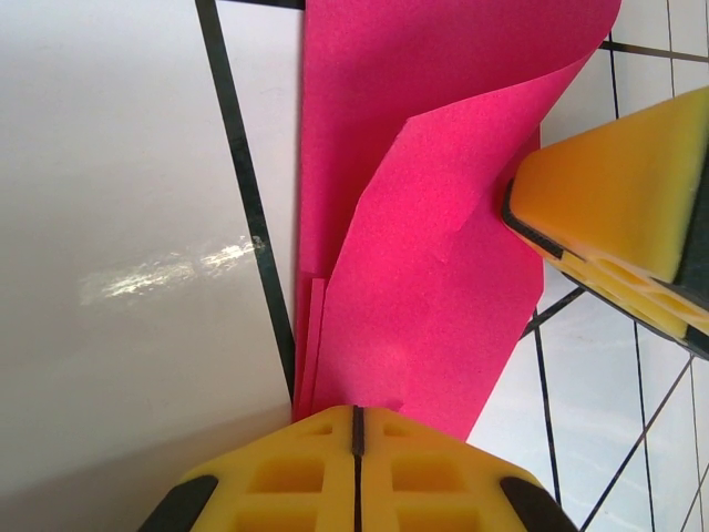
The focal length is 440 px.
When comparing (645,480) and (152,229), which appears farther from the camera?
(645,480)

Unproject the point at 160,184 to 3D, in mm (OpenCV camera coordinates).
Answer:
(-33, -14, 74)

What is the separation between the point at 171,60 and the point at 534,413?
0.155m

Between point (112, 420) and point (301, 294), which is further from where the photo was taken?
point (301, 294)

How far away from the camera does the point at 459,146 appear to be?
0.110 meters

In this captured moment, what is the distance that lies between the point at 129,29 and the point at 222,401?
0.215 feet

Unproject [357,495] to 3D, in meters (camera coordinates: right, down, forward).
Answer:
(0.001, 0.033, 0.064)

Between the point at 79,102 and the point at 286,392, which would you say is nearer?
the point at 79,102

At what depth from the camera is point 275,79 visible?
0.088 m

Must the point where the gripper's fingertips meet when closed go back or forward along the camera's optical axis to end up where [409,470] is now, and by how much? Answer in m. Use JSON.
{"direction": "back", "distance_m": 0.021}

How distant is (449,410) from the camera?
0.123m

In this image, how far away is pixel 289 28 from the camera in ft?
0.294

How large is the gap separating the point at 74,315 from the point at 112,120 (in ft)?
0.102

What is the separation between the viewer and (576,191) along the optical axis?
0.307 ft

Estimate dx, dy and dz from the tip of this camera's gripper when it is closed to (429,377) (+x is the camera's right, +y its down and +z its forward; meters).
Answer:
(0.019, -0.005, 0.023)

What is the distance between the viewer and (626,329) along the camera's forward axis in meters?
0.218

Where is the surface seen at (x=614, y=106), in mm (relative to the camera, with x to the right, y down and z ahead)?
(124, -76, 205)

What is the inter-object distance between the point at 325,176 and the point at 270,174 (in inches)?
0.49

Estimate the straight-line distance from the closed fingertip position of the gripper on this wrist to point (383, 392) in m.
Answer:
0.013

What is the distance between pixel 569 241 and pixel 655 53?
0.227 metres

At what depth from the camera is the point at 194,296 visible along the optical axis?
0.255 feet

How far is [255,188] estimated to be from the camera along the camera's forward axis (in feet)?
0.280

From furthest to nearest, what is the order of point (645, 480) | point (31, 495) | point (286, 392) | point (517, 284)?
point (645, 480), point (517, 284), point (286, 392), point (31, 495)

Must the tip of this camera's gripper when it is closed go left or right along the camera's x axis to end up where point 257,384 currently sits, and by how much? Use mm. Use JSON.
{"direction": "left", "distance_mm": 20}

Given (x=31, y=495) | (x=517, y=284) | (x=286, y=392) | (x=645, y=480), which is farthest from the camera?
(x=645, y=480)

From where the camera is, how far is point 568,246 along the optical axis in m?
0.099
